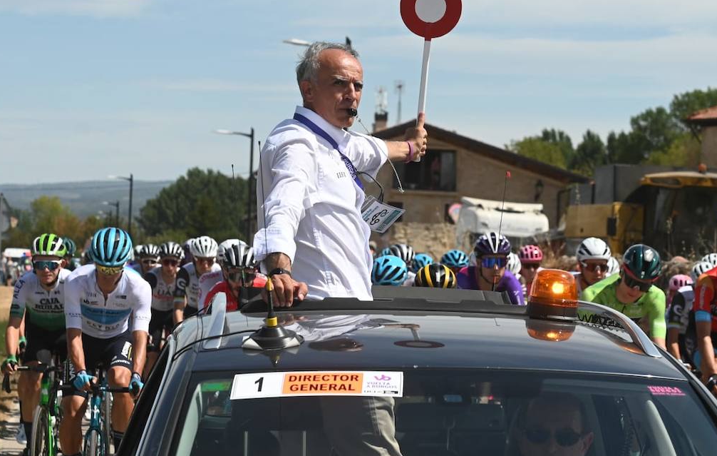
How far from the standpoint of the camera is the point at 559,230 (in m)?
43.7

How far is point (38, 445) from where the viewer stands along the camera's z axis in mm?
10106

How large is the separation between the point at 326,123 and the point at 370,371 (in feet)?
6.27

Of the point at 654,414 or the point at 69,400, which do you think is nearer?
the point at 654,414

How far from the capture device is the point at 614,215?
31.4 meters

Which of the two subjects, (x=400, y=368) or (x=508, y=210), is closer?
(x=400, y=368)

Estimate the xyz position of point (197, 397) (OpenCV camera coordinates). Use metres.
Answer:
(-0.40, 0.42, 3.49)

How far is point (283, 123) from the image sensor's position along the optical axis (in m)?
5.29

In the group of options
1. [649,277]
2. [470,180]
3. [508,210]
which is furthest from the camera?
[470,180]

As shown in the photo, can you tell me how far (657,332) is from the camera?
912cm

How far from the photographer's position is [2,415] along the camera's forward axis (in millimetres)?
15965

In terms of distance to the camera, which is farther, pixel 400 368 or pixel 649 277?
pixel 649 277

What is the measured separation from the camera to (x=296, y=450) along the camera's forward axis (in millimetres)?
3616

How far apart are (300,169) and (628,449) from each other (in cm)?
173

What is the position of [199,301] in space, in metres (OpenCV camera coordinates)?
(-1.49, 0.69, 13.19)

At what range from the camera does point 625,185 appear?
41175 mm

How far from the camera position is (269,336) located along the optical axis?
3.72 m

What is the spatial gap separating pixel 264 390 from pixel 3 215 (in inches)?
979

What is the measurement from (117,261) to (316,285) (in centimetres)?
447

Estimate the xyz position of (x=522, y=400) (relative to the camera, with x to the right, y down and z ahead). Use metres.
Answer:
(0.42, 0.44, 3.59)

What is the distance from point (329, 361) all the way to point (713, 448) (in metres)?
1.00

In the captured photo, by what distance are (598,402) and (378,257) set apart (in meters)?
7.20

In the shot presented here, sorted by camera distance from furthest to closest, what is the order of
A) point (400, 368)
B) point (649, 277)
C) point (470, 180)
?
1. point (470, 180)
2. point (649, 277)
3. point (400, 368)
